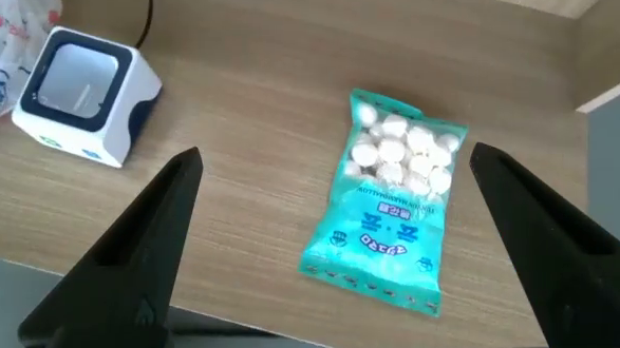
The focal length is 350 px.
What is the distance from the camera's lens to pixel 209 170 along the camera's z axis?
364 mm

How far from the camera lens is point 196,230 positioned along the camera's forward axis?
34.5 centimetres

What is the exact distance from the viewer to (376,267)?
1.111 ft

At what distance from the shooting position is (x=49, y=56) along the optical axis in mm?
337

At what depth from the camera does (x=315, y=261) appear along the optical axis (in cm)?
34.1

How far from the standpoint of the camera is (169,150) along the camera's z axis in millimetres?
369

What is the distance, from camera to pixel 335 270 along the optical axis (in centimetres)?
34.0

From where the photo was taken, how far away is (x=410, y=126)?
37.7 cm
